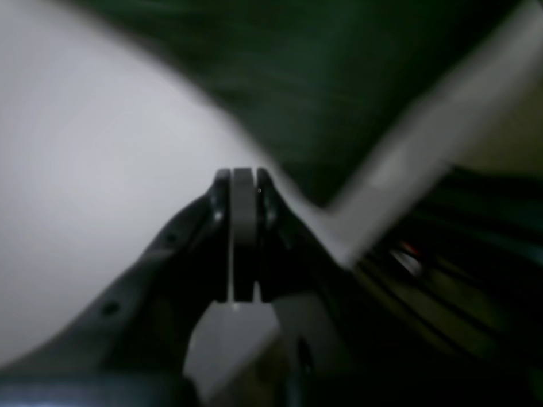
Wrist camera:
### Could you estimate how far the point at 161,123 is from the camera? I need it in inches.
5.5

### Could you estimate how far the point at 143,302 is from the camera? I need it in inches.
2.4

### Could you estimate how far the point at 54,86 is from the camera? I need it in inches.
5.2

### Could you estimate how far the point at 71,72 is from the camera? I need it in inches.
5.2

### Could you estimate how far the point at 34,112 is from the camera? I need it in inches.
5.2

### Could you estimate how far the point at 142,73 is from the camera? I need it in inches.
5.3

